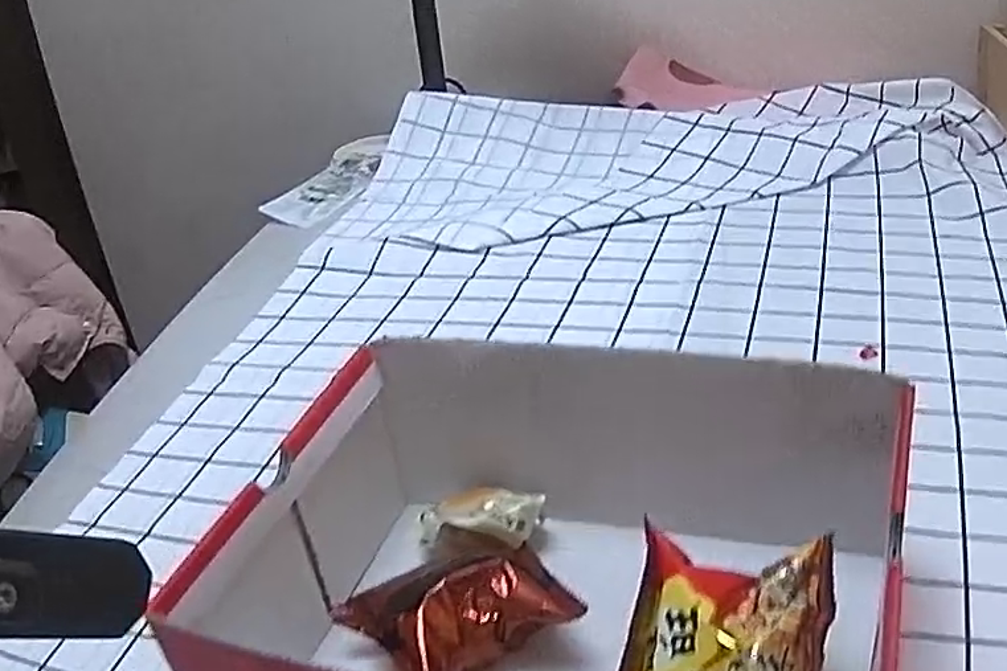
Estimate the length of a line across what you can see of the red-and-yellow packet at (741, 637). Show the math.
Physical size ~ 8.1 cm
Opposite edges: (633, 617), (825, 654)
Size in the image = sqrt((825 - 633)**2 + (654 - 617)**2) = 196 px
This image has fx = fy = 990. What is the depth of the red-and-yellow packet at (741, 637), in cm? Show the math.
Distance = focal length * physical size / size in the image = 990 * 8.1 / 196 = 40.9 cm
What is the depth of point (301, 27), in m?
1.150
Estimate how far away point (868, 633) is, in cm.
44.5
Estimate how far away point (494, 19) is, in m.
1.117
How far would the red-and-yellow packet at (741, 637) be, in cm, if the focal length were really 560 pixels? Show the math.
Distance = focal length * physical size / size in the image = 560 * 8.1 / 196 = 23.1 cm
